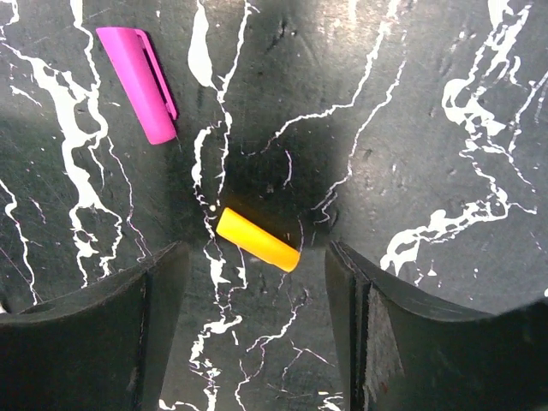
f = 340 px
If I put my fingers on the right side of the yellow cap at (238,230), from the camera's view, are they between the yellow cap at (238,230) and the pink cap at (128,47)?
A) no
B) yes
A
If the image were rotated 180 degrees, which side would the pink cap at (128,47) be on, right or left?
A) left
B) right
B
